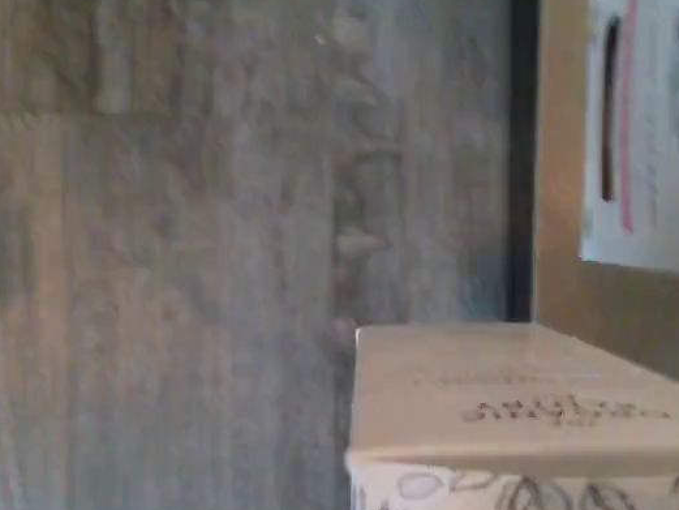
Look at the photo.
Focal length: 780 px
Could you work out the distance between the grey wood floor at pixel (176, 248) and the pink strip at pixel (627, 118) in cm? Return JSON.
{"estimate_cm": 24.0}
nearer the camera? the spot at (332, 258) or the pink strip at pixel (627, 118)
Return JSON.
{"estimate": "pink strip at pixel (627, 118)"}
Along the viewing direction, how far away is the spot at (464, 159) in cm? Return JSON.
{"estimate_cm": 42.3}
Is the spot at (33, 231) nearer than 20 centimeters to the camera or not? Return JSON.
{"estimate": false}
